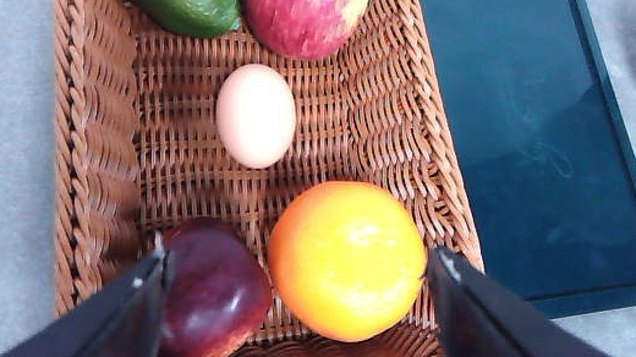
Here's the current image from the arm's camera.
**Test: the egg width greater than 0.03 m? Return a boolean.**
True

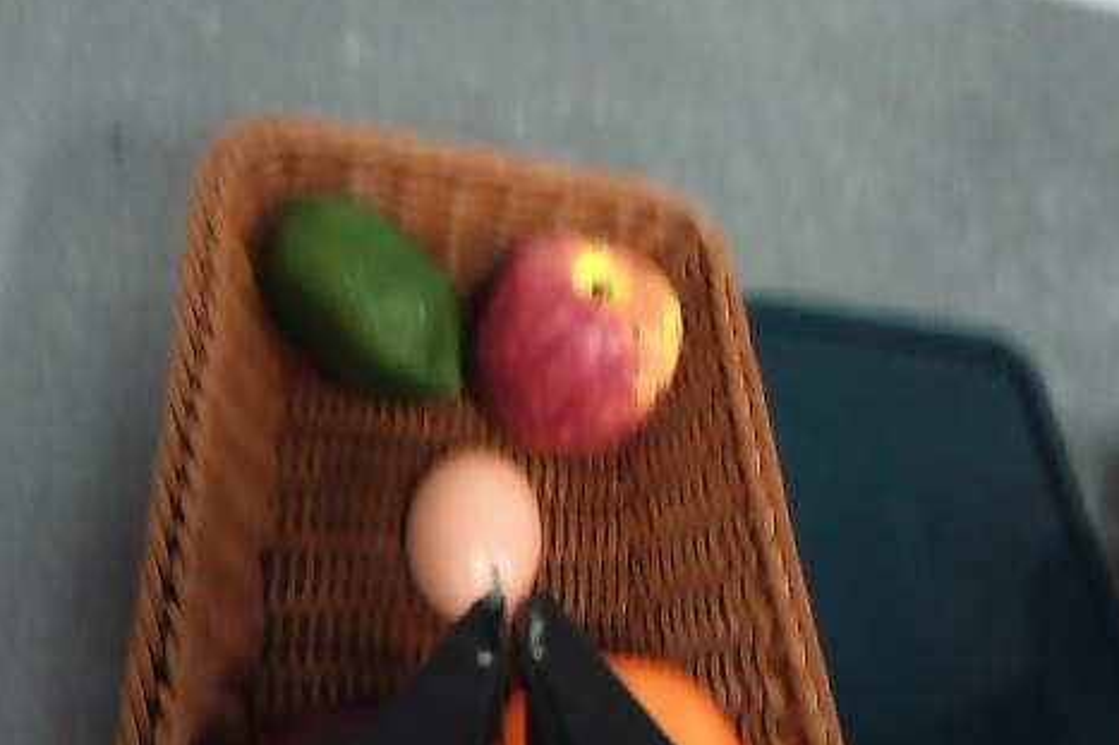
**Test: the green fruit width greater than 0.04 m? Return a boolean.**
True

